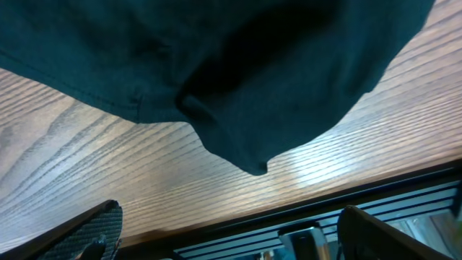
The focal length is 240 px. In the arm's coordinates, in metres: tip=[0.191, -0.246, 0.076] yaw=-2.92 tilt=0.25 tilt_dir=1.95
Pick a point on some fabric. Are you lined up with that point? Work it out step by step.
Fabric: pixel (255, 68)
Going straight down, the gripper lands at: (226, 118)
Gap right in the image ≈ 0.017 m
Gap up in the image ≈ 0.029 m
Image right, in the arm's axes = (cos(yaw), sin(yaw)) = (cos(-2.92), sin(-2.92)) = (-0.976, -0.220)
Image up, in the arm's axes = (-sin(yaw), cos(yaw)) = (0.220, -0.976)
Move = gap right · image right + gap up · image up = 0.017 · (-0.976, -0.220) + 0.029 · (0.220, -0.976) = (-0.010, -0.032) m
Target = tip + move = (0.191, -0.246) + (-0.010, -0.032) = (0.181, -0.278) m
Distance to move = √((-0.010)² + (-0.032)²) = 0.034 m
Lined up (within 0.02 m)? 0.034 ≥ 0.02, so no
